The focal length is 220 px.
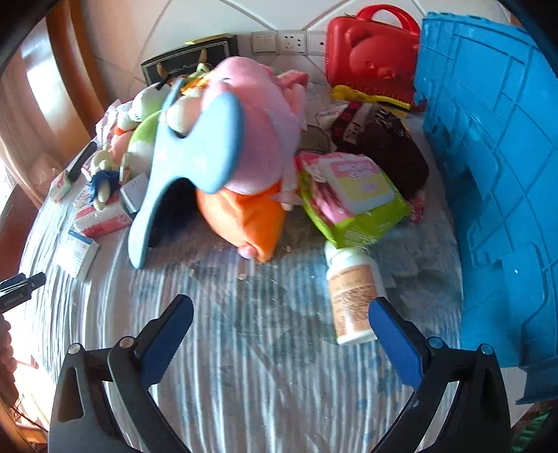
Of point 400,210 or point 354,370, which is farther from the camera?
point 400,210

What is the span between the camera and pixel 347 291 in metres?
0.162

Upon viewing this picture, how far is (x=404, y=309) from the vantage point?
190 millimetres

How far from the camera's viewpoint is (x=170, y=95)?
197 mm

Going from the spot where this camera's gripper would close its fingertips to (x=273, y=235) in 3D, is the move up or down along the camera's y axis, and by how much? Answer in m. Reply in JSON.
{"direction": "up", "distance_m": 0.037}

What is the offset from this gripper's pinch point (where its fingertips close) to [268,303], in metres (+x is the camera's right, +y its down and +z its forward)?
(-0.011, 0.031, 0.078)

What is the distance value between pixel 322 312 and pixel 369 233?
0.290ft

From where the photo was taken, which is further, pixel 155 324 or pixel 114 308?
pixel 114 308

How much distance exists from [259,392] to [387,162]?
0.976 feet

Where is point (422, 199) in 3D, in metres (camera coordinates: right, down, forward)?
(0.199, -0.050, 0.245)

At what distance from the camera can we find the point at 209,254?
240 millimetres

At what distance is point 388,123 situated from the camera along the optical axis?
264 millimetres

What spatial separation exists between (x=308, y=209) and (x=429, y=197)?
22.0 centimetres

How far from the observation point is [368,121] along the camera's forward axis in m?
0.273

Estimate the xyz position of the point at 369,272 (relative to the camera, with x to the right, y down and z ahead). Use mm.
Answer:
(78, 31, 168)

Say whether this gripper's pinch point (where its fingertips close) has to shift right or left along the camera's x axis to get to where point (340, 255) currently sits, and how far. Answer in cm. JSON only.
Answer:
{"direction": "right", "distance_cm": 5.4}

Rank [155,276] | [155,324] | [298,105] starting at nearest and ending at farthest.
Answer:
1. [155,324]
2. [298,105]
3. [155,276]

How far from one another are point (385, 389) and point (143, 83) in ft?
3.372

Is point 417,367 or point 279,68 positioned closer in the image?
point 417,367

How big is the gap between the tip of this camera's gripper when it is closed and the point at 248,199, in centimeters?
8.2

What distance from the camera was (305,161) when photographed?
201 millimetres

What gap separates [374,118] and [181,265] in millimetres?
342

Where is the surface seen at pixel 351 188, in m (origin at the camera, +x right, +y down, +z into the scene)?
(0.069, -0.044, 0.189)

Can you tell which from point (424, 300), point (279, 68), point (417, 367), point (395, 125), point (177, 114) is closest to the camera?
point (417, 367)

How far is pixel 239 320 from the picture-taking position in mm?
199

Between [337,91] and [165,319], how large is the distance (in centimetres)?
53.8

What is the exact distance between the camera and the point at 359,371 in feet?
0.536
